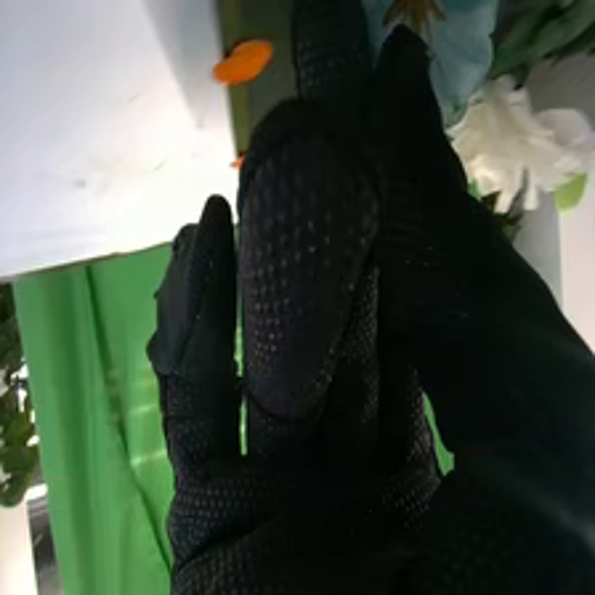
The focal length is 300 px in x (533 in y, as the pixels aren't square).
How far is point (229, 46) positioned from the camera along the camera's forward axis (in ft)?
0.322

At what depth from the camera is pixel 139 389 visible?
1213 millimetres

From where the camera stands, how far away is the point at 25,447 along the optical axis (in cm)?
243.3

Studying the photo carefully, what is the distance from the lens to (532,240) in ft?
8.623

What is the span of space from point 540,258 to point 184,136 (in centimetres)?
324.0

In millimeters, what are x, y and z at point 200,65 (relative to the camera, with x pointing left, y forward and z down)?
(34, 102, -45)

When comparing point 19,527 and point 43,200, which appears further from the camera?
point 19,527

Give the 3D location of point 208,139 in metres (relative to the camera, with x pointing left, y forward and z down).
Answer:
(0.047, 0.154, -0.045)

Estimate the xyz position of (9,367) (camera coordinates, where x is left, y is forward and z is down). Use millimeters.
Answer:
(2292, 2346, 320)

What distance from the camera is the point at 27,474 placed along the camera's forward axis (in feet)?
8.005

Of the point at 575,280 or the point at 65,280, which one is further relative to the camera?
the point at 575,280

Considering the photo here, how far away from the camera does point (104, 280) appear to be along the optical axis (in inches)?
46.77

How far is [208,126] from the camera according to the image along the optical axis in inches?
5.57

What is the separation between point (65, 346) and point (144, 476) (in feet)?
1.383

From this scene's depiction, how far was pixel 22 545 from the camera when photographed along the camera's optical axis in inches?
111.21

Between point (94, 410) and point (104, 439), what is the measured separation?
78mm

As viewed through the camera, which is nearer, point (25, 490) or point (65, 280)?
point (65, 280)

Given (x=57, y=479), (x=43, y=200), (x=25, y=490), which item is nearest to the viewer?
(x=43, y=200)

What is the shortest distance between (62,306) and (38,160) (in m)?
1.311

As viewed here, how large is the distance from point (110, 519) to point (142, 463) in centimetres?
16.9

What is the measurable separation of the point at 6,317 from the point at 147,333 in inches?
74.54

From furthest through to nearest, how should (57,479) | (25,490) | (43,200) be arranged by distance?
1. (25,490)
2. (57,479)
3. (43,200)

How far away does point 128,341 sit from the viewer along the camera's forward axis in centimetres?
120.2
